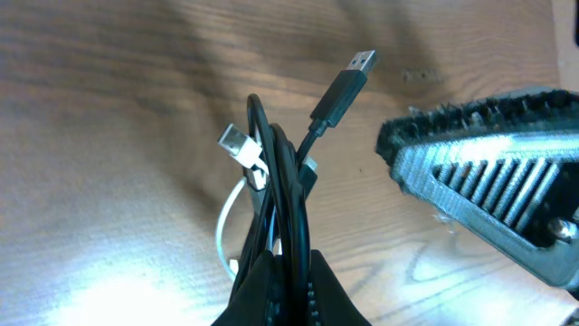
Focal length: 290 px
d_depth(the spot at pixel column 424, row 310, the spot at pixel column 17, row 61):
194 mm
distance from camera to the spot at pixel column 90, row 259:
200 mm
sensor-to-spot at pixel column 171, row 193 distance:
229 mm
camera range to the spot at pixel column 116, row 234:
209 mm
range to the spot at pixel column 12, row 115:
183 mm
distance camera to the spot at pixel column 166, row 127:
229 mm
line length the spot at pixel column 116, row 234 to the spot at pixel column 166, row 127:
86 mm
